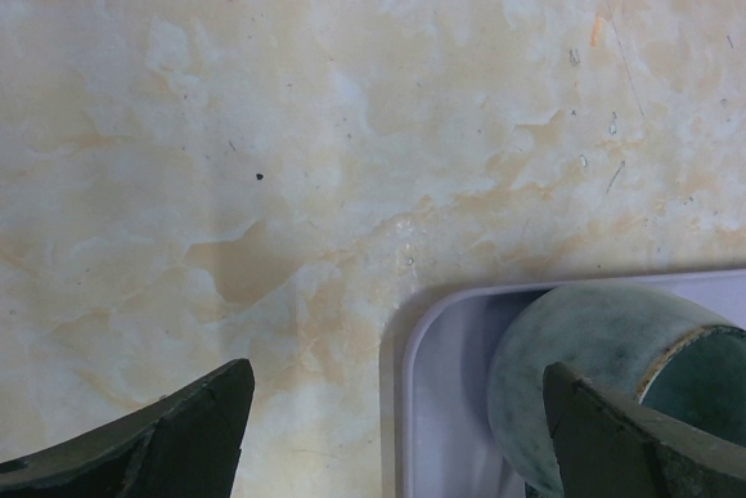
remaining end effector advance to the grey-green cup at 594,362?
The gripper's remaining advance to be level with the grey-green cup at 594,362 is 1.5 cm.
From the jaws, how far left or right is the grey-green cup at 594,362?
The left/right displacement of the grey-green cup at 594,362 relative to the tool tip is 6.6 cm to the right.
